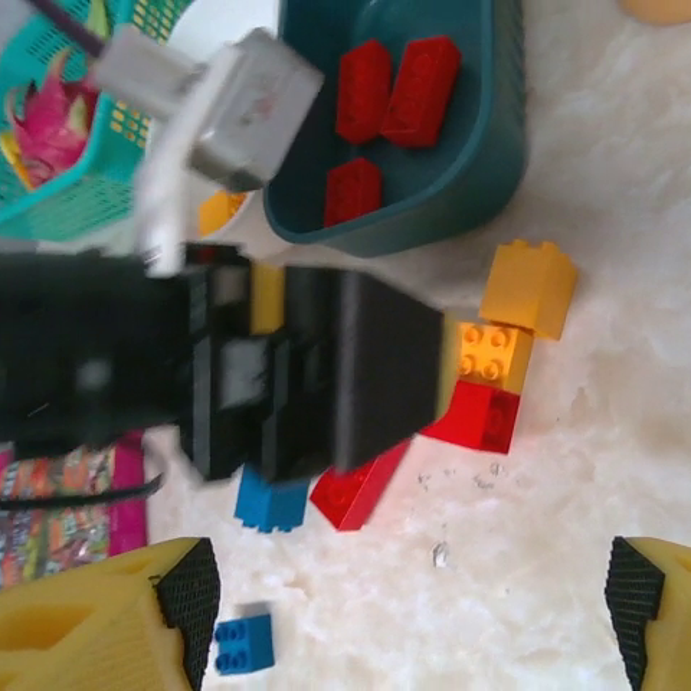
Distance (the blue lego at (x=268, y=507), the red lego at (x=431, y=64)): 0.293 m.
